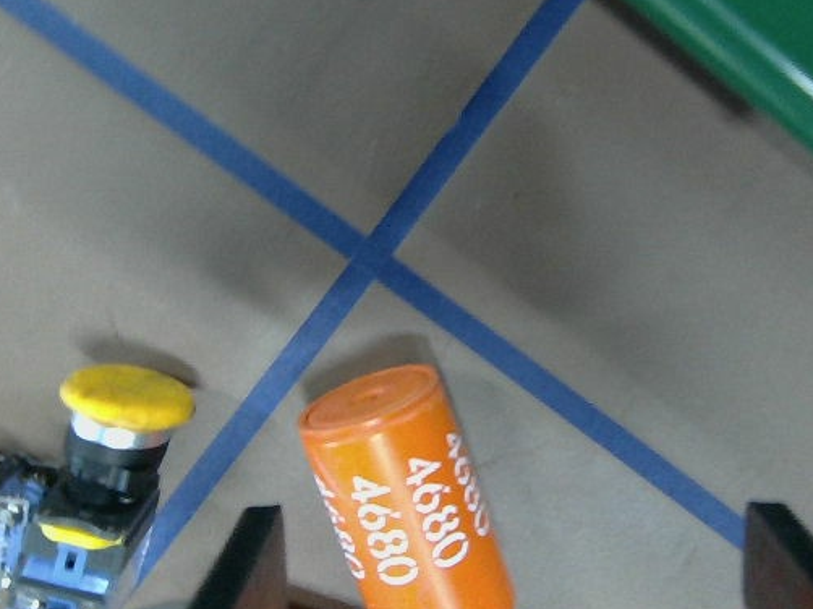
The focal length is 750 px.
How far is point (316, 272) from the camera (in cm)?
24.7
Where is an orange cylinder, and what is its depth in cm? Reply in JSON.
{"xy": [407, 502], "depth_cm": 21.4}
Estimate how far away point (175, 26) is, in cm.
23.4
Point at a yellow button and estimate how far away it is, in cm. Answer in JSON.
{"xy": [115, 418], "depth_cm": 21.1}
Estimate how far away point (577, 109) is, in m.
0.25
